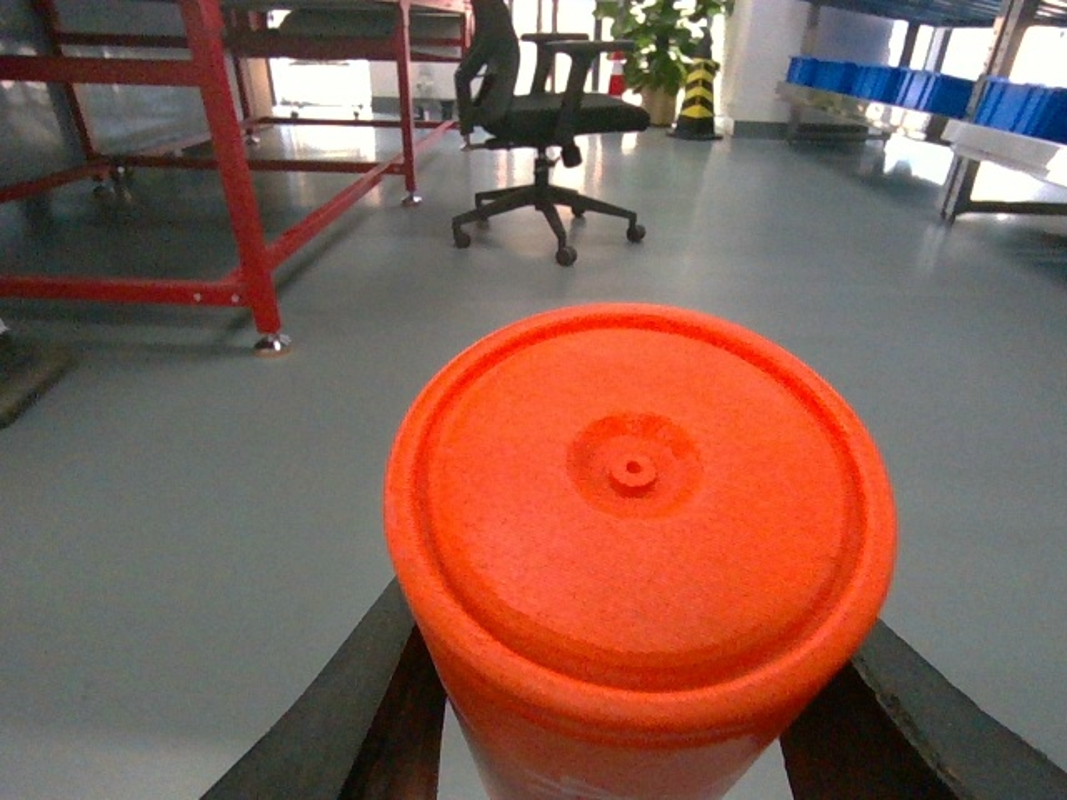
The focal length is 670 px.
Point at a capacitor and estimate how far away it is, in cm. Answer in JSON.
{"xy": [642, 519], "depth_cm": 6.4}
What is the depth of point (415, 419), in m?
0.068
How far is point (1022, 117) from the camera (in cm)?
203.7
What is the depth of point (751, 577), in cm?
6.1
